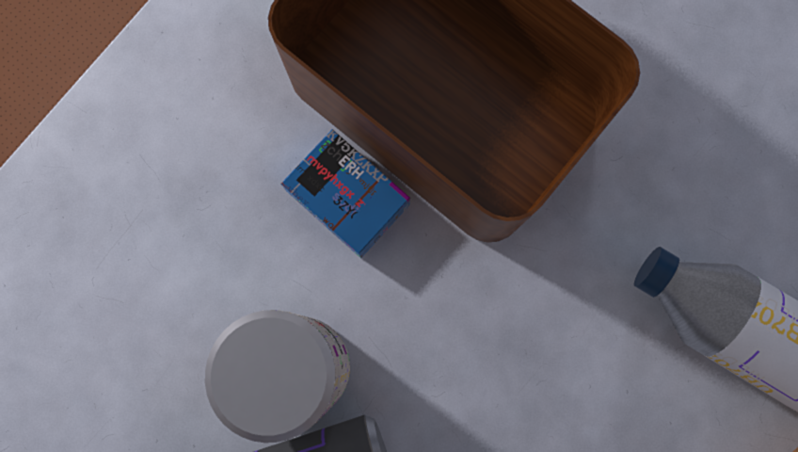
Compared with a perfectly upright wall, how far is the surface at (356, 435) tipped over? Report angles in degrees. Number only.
40
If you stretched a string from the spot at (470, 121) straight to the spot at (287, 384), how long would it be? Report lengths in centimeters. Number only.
23.5
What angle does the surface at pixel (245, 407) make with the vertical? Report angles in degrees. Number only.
90
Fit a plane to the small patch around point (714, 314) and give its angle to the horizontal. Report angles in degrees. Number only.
36
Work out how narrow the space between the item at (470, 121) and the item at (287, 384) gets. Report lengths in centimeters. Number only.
10.7
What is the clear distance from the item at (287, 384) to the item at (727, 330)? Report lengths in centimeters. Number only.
18.8
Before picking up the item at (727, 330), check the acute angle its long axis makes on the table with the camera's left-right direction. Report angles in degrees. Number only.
32
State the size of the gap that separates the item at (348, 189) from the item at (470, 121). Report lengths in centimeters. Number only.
0.7
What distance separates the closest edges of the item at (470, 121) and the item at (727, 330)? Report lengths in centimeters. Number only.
7.6
